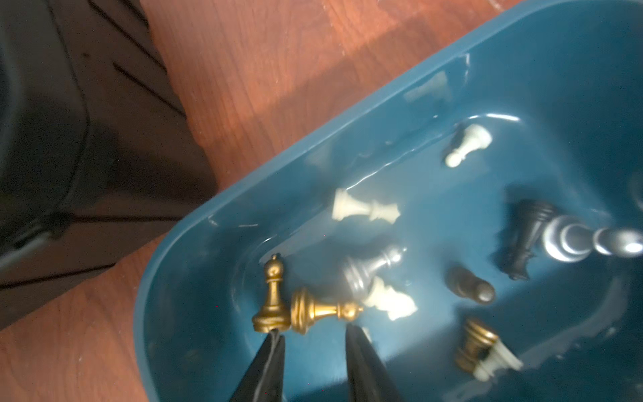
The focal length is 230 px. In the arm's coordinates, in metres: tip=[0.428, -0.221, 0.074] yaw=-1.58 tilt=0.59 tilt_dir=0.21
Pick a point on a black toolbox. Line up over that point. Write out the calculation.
Black toolbox: at (52, 139)
Going straight down, the gripper lands at: (330, 293)
Offset right in the image ≈ -0.067 m
Offset up in the image ≈ 0.063 m
Image right, in the arm's axes = (cos(yaw), sin(yaw)) = (cos(-1.58), sin(-1.58)) = (-0.009, -1.000)
Image up, in the arm's axes = (-sin(yaw), cos(yaw)) = (1.000, -0.009)
Move = offset right · image right + offset up · image up = -0.067 · (-0.009, -1.000) + 0.063 · (1.000, -0.009) = (0.064, 0.066) m
New position = tip + move = (0.428, -0.221) + (0.064, 0.066) = (0.492, -0.155) m
Length of the move = √(0.064² + 0.066²) = 0.092 m
Lined up already (within 0.02 m)? 0.092 ≥ 0.02, so no
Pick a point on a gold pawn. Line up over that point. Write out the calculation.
Gold pawn: at (324, 310)
Going straight down, the gripper lands at: (330, 293)
Offset right in the image ≈ -0.003 m
Offset up in the image ≈ -0.006 m
Image right, in the arm's axes = (cos(yaw), sin(yaw)) = (cos(-1.58), sin(-1.58)) = (-0.009, -1.000)
Image up, in the arm's axes = (-sin(yaw), cos(yaw)) = (1.000, -0.009)
Move = offset right · image right + offset up · image up = -0.003 · (-0.009, -1.000) + (-0.006) · (1.000, -0.009) = (-0.006, 0.003) m
New position = tip + move = (0.428, -0.221) + (-0.006, 0.003) = (0.422, -0.218) m
Length of the move = √((-0.006)² + 0.003²) = 0.007 m
Lined up already (within 0.02 m)? 0.007 < 0.02, so yes
